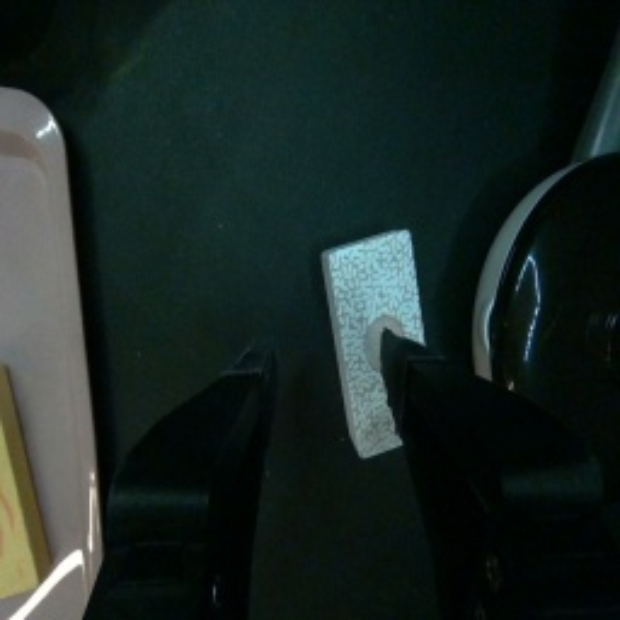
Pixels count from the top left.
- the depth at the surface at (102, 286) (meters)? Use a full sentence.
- Along the camera's viewing axis, the surface at (102, 286) is 0.163 metres out.
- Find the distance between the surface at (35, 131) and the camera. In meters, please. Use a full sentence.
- The distance between the lens and the surface at (35, 131) is 0.146 metres.
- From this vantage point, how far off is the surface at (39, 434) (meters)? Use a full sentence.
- The z-distance from the camera to the surface at (39, 434) is 0.162 metres.
